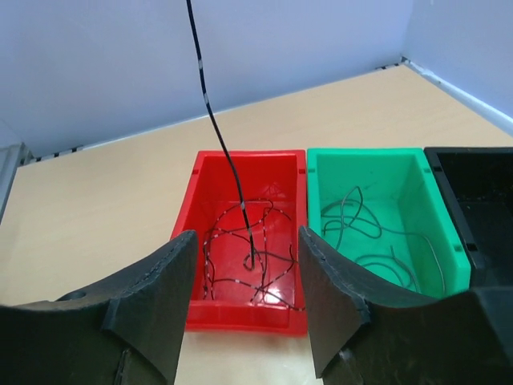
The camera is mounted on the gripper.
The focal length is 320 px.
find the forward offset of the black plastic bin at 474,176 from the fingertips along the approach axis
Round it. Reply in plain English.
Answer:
The black plastic bin: 15 cm.
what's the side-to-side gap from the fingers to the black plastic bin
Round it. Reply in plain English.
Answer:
From here, 24 cm right.
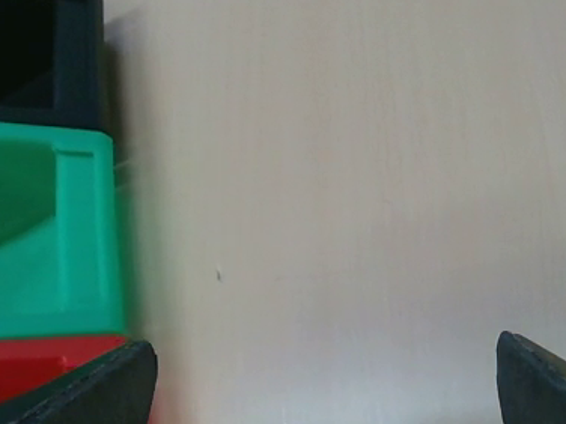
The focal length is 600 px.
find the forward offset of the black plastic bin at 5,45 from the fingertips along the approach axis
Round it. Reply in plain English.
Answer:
The black plastic bin: 29 cm.
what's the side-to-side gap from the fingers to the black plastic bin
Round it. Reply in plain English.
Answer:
From here, 22 cm left.
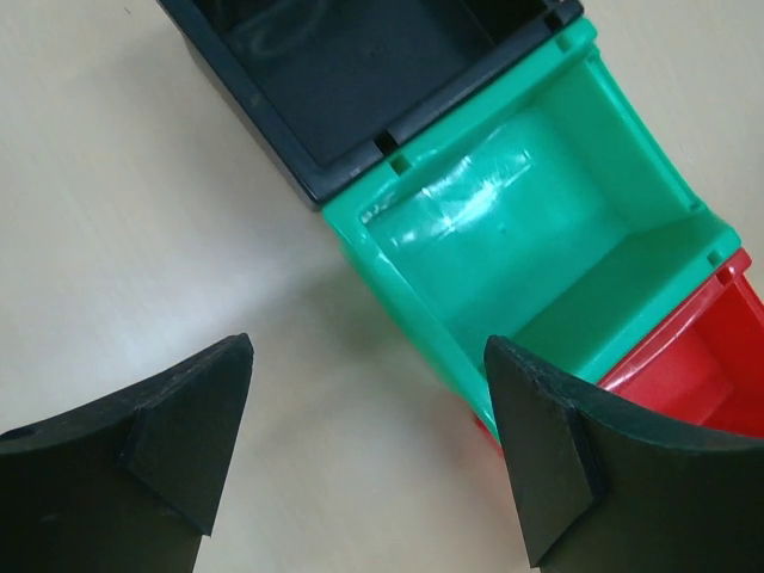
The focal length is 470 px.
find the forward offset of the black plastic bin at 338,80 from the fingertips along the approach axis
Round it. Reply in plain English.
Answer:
The black plastic bin at 338,80: 17 cm.
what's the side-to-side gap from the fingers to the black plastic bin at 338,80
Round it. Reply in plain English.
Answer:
From here, 2 cm left.
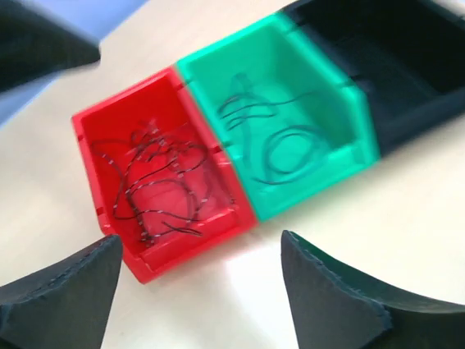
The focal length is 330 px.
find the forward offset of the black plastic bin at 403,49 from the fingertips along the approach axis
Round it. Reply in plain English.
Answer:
The black plastic bin at 403,49: 26 cm.
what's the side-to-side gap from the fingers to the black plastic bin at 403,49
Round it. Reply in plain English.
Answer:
From here, 21 cm right.
